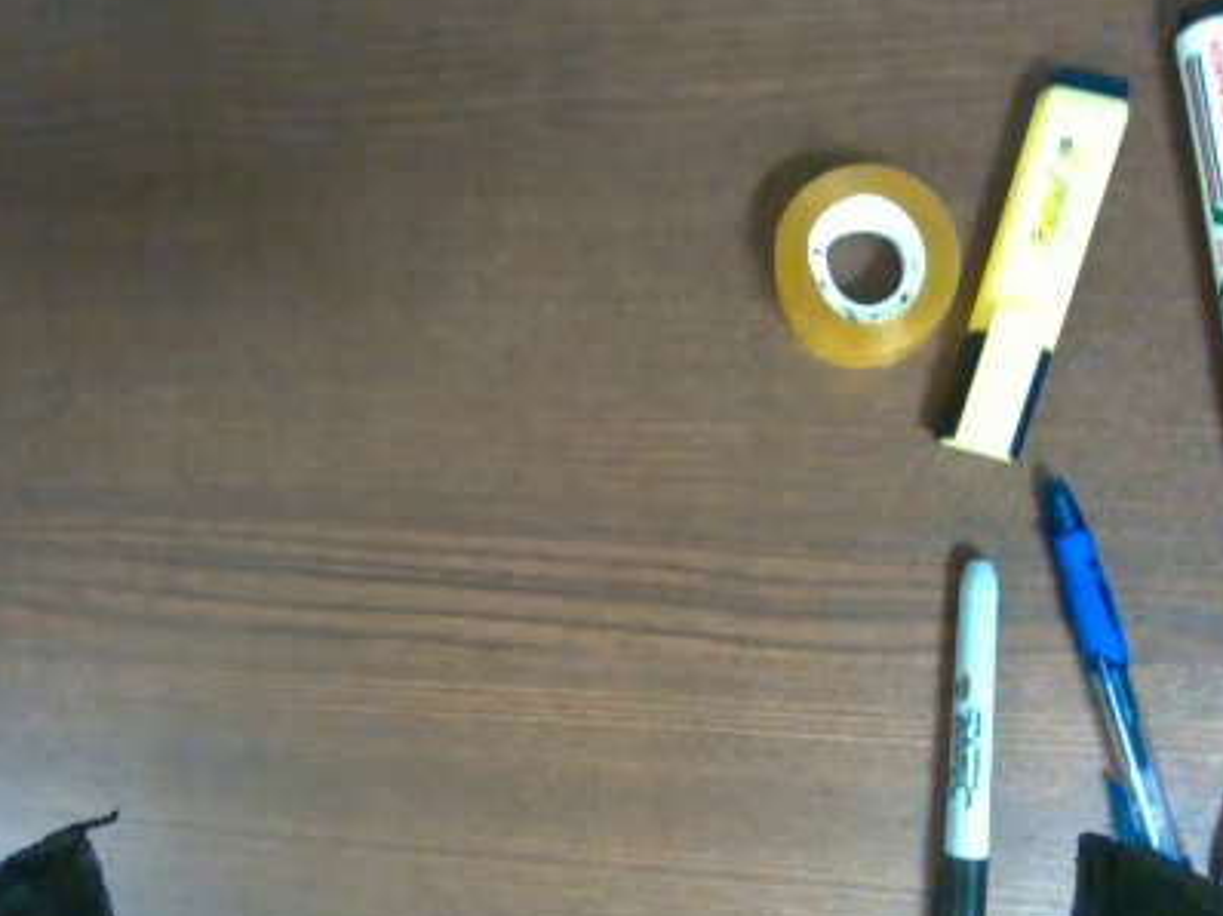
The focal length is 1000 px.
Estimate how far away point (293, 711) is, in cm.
33.5
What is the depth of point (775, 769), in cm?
30.7
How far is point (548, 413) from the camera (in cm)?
32.6
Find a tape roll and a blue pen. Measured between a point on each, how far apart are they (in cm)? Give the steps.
Tape roll: pixel (868, 201), depth ≈ 29.4 cm
Blue pen: pixel (1141, 806), depth ≈ 28.4 cm
Gap across the image ≈ 19.2 cm
Depth gap = 29.4 - 28.4 = 1.0 cm
Straight-line distance = sqrt(gap across the image^2 + depth gap^2) = sqrt(19.2^2 + 1.0^2) = 19.2 cm
